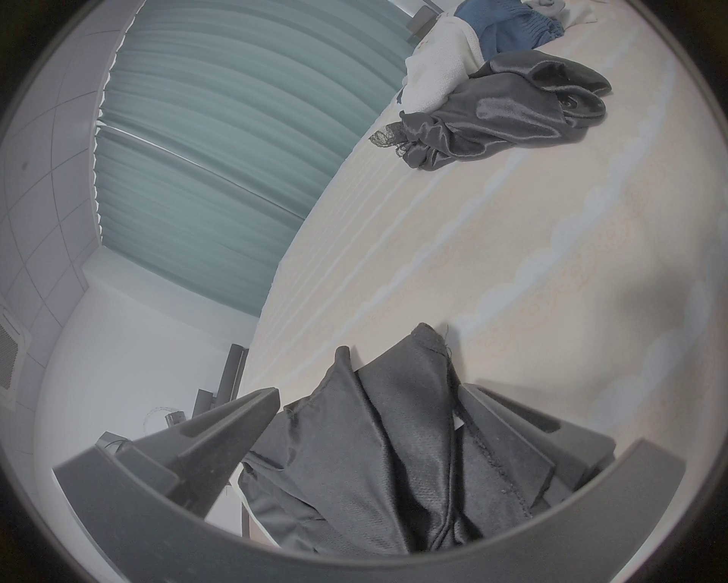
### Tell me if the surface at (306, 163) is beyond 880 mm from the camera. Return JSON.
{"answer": true}

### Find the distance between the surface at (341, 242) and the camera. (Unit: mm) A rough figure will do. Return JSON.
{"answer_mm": 368}

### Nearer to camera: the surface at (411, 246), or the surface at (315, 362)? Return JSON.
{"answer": "surface at (411, 246)"}

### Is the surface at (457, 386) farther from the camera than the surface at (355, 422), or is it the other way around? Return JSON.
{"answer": "surface at (355, 422)"}

